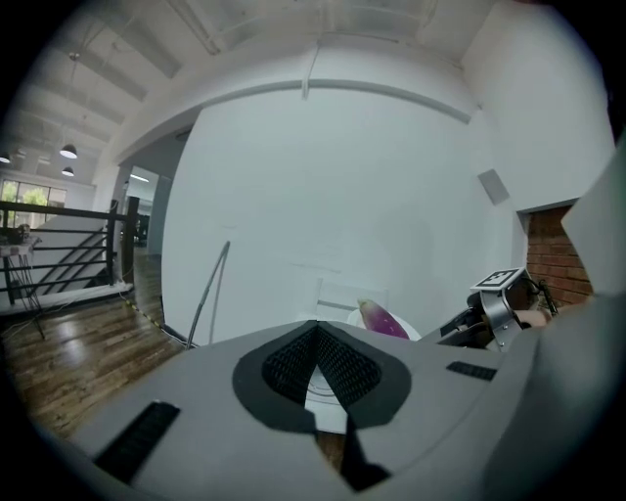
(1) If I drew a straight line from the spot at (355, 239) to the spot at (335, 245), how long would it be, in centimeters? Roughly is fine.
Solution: Roughly 10 cm.
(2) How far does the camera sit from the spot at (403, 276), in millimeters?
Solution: Roughly 671 mm.
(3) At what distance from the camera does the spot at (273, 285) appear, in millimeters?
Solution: Roughly 765 mm.
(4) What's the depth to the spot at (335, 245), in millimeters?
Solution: Roughly 721 mm.
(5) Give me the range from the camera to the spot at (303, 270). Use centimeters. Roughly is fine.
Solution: Roughly 74 cm.
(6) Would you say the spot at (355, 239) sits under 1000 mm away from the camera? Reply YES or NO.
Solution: YES.
